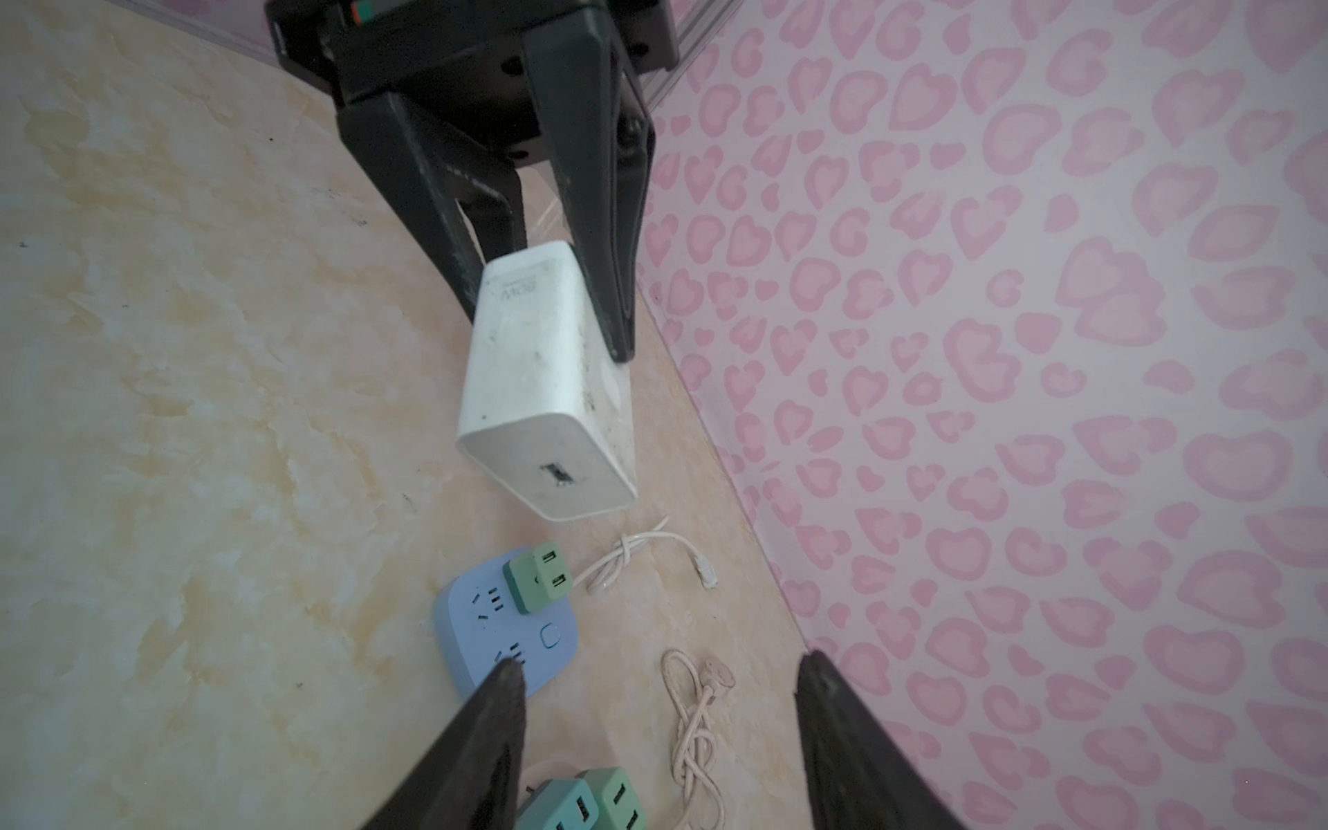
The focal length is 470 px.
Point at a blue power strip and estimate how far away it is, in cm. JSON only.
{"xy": [486, 632], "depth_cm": 34.1}
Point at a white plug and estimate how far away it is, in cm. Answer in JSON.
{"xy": [546, 395], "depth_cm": 10.3}
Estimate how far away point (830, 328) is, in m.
0.670
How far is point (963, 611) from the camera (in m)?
0.610
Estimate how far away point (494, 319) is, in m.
0.120
